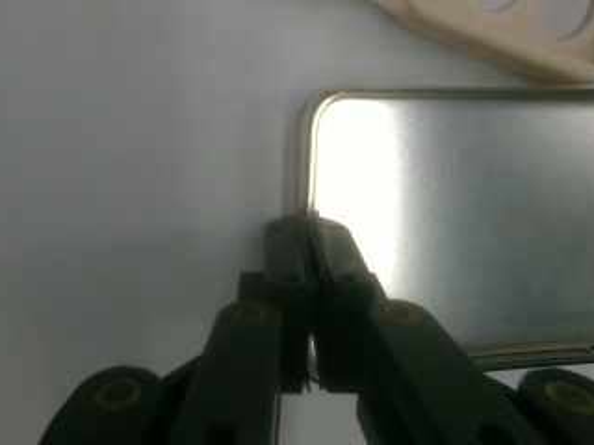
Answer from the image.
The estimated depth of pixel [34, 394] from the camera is 11.0 cm.
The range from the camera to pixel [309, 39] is 10.1 cm.
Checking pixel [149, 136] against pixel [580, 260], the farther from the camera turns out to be pixel [580, 260].
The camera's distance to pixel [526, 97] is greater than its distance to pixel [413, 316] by 4.8 cm.
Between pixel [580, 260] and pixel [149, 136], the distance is 13.5 cm.
